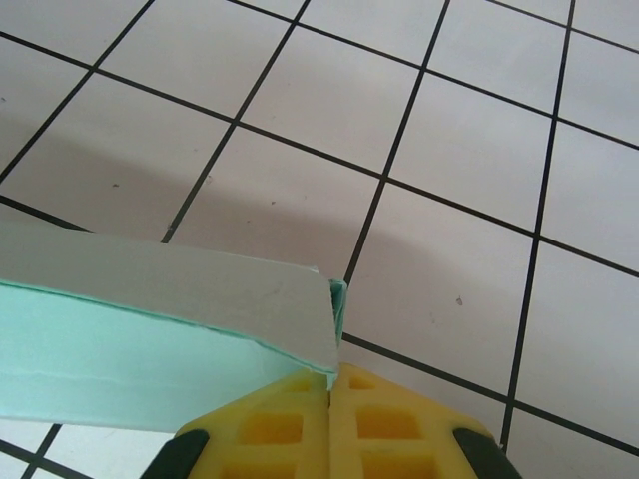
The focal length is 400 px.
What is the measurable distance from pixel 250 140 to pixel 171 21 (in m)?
0.12

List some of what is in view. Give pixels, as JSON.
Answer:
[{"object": "paper box", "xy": [151, 330]}]

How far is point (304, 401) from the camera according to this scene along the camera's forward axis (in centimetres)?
7.3

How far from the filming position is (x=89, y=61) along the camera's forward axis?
0.835ft

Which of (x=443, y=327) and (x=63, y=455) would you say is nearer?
(x=63, y=455)

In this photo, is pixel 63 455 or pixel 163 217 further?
pixel 163 217

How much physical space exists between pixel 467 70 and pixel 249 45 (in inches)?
6.25

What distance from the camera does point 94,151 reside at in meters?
0.23

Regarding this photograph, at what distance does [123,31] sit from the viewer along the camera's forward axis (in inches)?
10.53

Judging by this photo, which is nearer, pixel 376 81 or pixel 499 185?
pixel 499 185

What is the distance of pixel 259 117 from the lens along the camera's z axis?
251 mm

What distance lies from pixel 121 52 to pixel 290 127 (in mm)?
125

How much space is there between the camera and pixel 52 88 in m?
0.24

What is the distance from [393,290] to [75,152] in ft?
0.66

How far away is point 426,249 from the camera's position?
22.8cm

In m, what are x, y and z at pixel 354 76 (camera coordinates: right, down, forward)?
(0.025, -0.116, 0.273)

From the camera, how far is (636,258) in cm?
24.1

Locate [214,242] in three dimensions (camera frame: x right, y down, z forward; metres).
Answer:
(-0.058, 0.000, 0.216)
